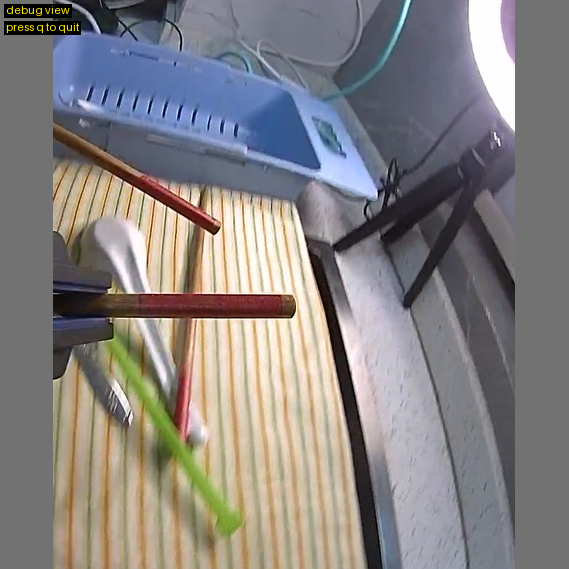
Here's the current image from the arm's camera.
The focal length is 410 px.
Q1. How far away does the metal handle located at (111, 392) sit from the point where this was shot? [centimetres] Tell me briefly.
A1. Somewhere near 19.8 centimeters.

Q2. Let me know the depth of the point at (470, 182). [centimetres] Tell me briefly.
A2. Maybe 33.9 centimeters.

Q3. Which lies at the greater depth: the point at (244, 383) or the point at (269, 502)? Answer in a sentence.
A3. That's the point at (244, 383).

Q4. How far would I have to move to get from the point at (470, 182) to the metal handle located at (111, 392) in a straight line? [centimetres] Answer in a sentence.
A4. My estimate is 33.6 centimeters.

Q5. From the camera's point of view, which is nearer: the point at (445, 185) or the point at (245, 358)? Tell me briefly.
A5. Closer: the point at (245, 358)

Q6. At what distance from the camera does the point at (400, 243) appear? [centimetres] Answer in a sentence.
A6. Its depth is about 47.4 centimeters.

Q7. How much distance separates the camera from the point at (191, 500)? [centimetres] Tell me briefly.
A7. About 18.5 centimeters.

